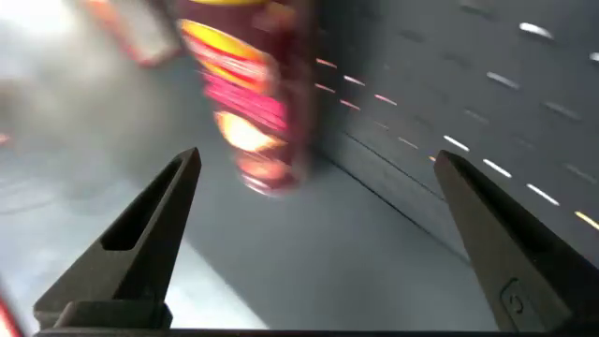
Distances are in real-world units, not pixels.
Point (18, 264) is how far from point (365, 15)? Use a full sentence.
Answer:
The straight-line distance between point (365, 15) and point (18, 264) is 382 mm.
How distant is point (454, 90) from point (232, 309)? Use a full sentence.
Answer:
The real-world distance between point (232, 309) and point (454, 90) is approximately 248 mm.
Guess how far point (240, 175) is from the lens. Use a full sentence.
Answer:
In this image, the depth of point (240, 175) is roughly 336 mm.
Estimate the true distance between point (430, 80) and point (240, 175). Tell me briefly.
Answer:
Straight-line distance, point (430, 80) to point (240, 175): 218 mm.
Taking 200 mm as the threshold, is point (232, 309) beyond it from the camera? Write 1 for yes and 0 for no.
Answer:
1
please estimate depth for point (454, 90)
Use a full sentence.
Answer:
The estimated depth of point (454, 90) from the camera is 178 mm.
